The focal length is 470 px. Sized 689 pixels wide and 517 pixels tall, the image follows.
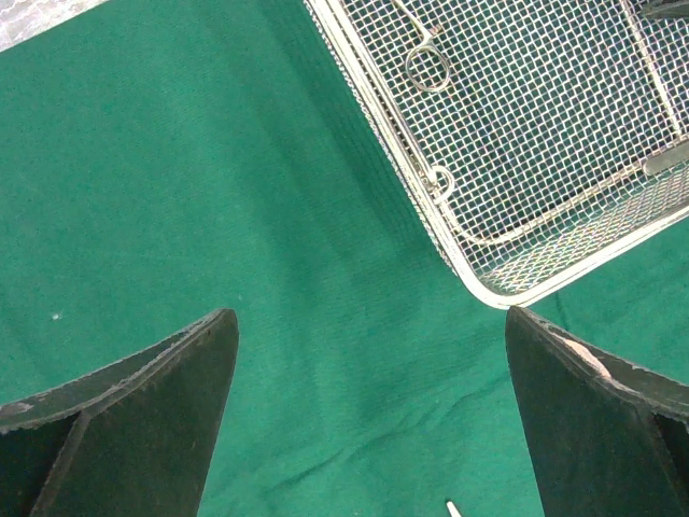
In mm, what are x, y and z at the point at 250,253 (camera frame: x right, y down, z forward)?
(-57, -3, 287)

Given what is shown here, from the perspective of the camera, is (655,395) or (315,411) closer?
(655,395)

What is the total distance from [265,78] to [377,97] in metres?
0.097

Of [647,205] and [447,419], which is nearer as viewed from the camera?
[647,205]

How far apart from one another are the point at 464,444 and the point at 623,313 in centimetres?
13.4

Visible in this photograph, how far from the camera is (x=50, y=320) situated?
29.0cm

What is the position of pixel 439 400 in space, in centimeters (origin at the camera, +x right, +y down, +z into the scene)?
(6.2, 9.1, 29.5)

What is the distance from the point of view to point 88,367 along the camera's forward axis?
0.293 m

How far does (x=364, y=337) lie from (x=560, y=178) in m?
0.157

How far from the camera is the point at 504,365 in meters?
0.293

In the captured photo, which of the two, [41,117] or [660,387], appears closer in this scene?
[660,387]

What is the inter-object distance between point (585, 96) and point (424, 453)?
0.810 ft

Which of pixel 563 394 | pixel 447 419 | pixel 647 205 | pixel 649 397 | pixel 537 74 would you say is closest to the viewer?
pixel 649 397

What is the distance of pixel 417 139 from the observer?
0.899 ft

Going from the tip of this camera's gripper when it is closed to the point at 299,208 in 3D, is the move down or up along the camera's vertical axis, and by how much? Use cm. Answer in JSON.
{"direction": "up", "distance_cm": 4.9}

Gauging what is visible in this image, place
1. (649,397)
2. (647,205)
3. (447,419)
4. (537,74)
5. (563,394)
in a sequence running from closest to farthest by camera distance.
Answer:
(649,397), (563,394), (647,205), (537,74), (447,419)

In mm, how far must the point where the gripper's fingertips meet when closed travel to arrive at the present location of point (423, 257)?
145

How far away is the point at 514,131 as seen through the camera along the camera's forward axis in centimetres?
27.7

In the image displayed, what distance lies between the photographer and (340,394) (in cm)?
29.5

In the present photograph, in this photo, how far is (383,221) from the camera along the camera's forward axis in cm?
28.5

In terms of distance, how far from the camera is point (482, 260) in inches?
11.21

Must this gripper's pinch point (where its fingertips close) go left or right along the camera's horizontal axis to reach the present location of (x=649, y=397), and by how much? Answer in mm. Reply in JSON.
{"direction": "right", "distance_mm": 43}

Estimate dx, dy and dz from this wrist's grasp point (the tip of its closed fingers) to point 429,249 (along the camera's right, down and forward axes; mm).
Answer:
(45, -25, 138)

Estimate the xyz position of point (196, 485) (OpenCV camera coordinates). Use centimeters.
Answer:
(-3.6, 5.6, 11.6)

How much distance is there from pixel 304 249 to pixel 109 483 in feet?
0.695

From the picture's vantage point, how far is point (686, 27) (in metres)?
0.271

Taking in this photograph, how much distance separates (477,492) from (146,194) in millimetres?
282
